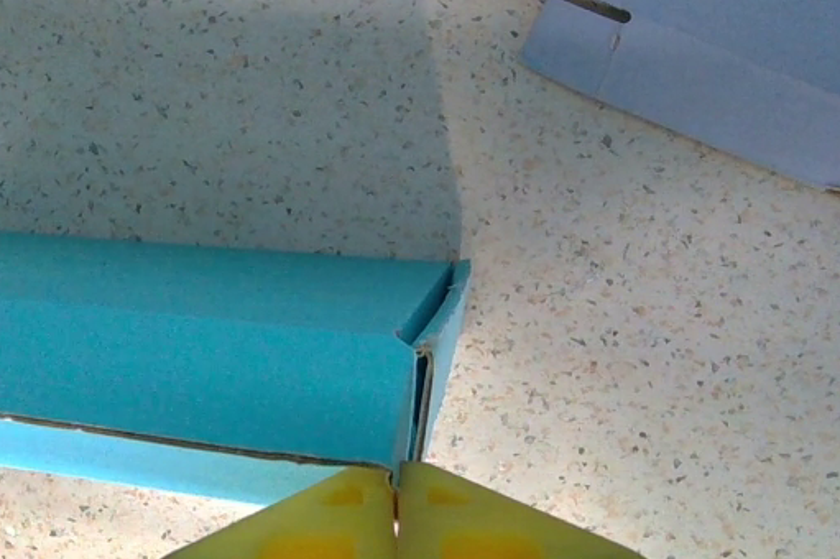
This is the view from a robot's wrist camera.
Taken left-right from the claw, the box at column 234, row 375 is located 2.7cm to the left.
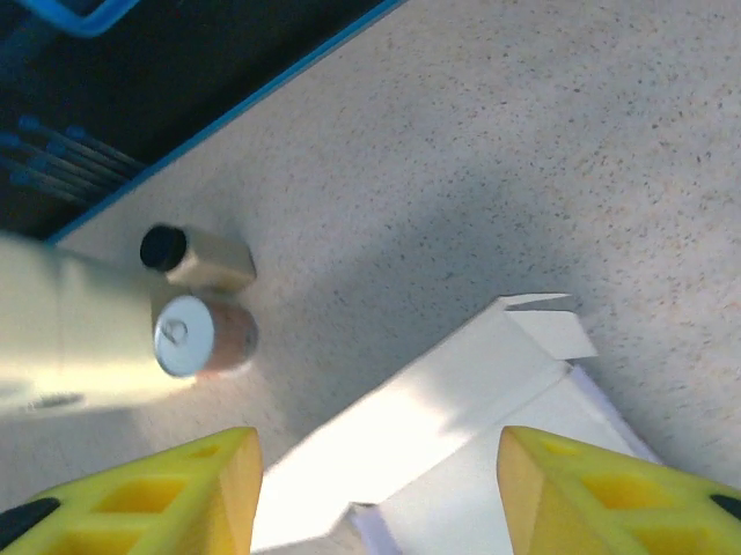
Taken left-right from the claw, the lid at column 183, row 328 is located 17.8cm to the left.
